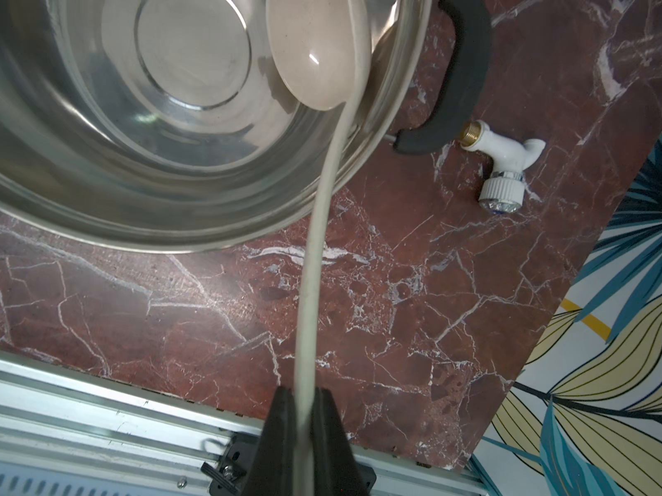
Q1. What distance separates the surface at column 457, row 88 from the camera? Give it in mm. Return JSON.
A1. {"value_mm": 160}

Q2. Of the two, the surface at column 330, row 382 and the surface at column 176, row 268, which one is farther back? Return JSON.
A2. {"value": "surface at column 330, row 382"}

Q3. Distance of the surface at column 295, row 383 relative to the surface at column 330, row 382? Give it in mm. Return JSON.
A3. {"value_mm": 265}

Q4. Distance of the surface at column 183, row 418 from the lens? Give it in mm. Return JSON.
A4. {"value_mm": 283}

Q5. how far away is the surface at column 295, row 383 from the camera in this shot
Give it in mm. Return JSON.
A5. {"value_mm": 85}

Q6. How far from the camera would you say the surface at column 365, row 75 is? Give it in mm. Return JSON.
A6. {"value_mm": 155}

